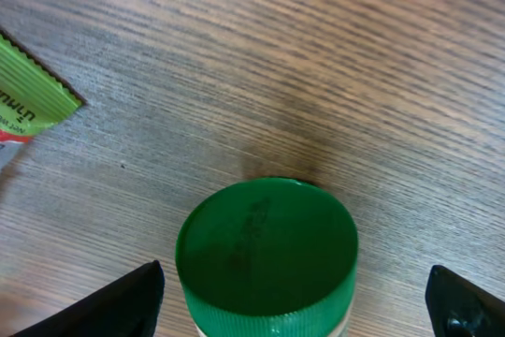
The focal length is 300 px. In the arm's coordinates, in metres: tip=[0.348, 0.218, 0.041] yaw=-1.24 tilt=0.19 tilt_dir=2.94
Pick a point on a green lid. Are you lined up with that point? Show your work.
Green lid: at (266, 241)
Where the gripper would land: (293, 279)
Gap right in the image ~ -0.010 m
Gap up in the image ~ 0.005 m
Image right, in the arm's axes = (cos(yaw), sin(yaw)) = (cos(-1.24), sin(-1.24)) = (0.325, -0.946)
Image up, in the arm's axes = (-sin(yaw), cos(yaw)) = (0.946, 0.325)
Move = gap right * image right + gap up * image up = -0.010 * (0.325, -0.946) + 0.005 * (0.946, 0.325) = (0.001, 0.011) m
Target = tip + move = (0.348, 0.218) + (0.001, 0.011) = (0.349, 0.229) m
Length of the move = sqrt(0.001**2 + 0.011**2) = 0.011 m
Lined up (within 0.02 m)? 0.011 < 0.02, so yes
